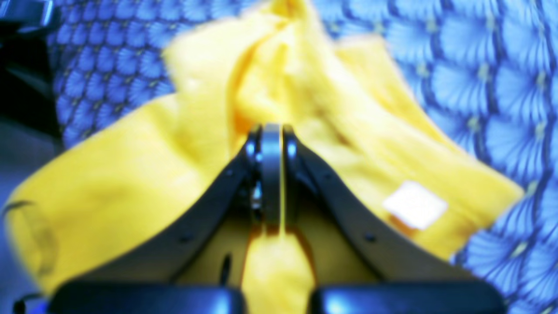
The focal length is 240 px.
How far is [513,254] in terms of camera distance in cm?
11.1

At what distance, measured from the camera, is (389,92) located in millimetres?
135

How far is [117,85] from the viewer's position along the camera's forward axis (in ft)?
0.690

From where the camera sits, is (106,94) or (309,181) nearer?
(309,181)

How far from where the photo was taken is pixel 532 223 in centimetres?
11.0

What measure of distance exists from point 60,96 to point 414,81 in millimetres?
305

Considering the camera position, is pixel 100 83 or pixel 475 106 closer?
pixel 475 106

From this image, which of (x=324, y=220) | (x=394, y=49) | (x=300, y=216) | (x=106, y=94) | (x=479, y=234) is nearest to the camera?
(x=324, y=220)

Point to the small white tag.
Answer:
(414, 204)

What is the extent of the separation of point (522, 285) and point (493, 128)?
75mm

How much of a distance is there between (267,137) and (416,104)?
89 mm

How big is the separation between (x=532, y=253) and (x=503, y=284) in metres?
0.019

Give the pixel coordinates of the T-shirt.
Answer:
[305,100]

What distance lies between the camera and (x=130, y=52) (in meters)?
0.213

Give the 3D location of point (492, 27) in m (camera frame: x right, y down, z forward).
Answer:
(0.114, -0.070, 0.126)

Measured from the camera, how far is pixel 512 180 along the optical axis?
11.5 centimetres

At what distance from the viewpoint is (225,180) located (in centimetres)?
8.3

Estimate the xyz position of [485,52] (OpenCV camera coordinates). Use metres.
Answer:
(0.110, -0.056, 0.125)

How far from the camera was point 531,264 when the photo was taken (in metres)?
0.109
